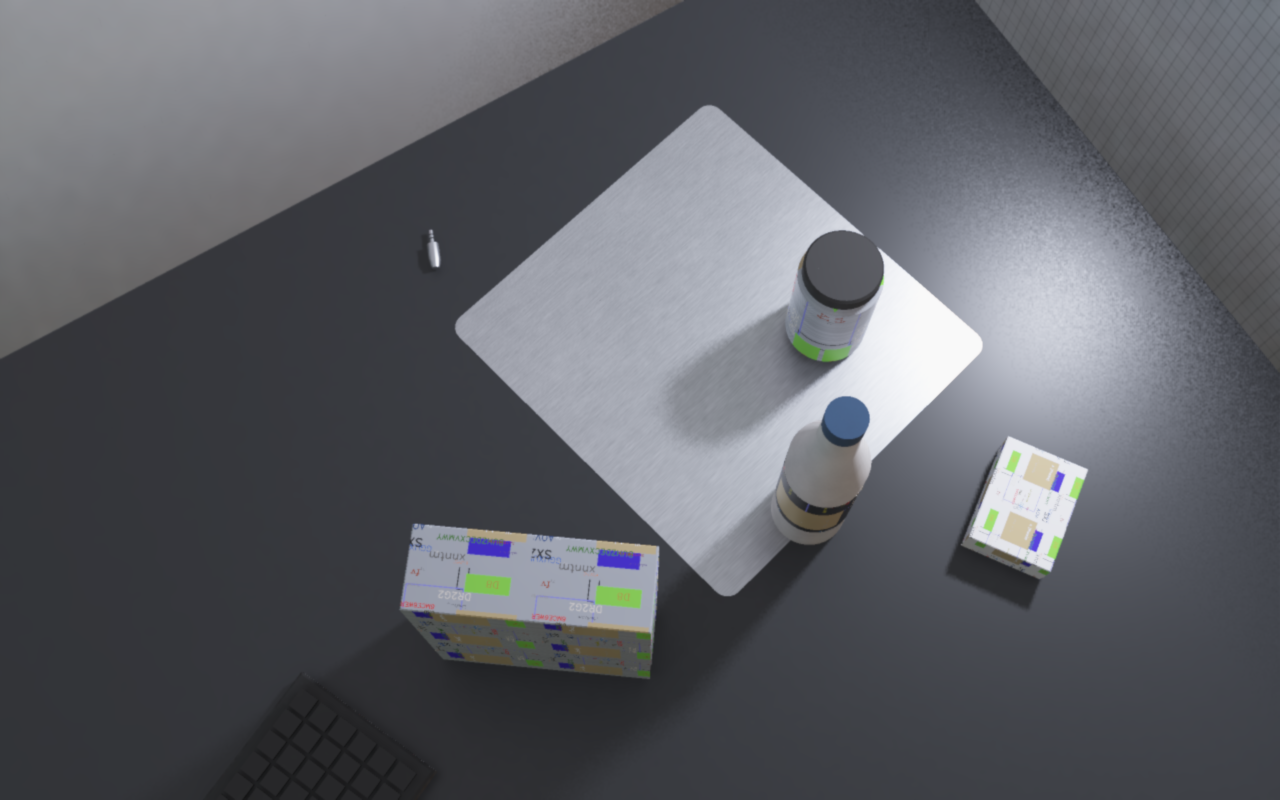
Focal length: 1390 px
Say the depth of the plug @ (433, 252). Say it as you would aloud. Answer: one hundred nineteen centimetres
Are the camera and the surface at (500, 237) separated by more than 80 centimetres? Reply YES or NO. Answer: YES
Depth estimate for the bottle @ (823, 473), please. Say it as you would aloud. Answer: ninety-six centimetres
